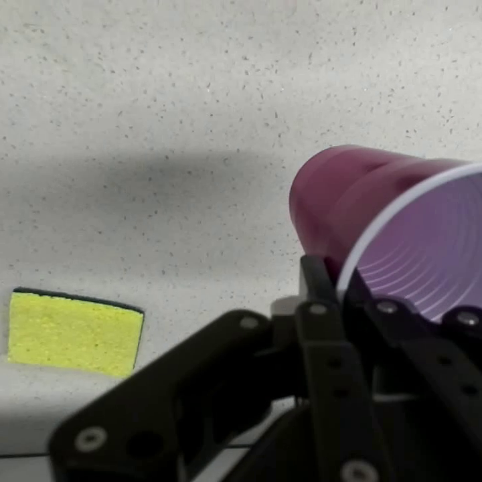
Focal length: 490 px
* **the yellow-green sponge estimated length:** 0.107m.
* **the magenta cup-the yellow-green sponge closer to camera:** The magenta cup.
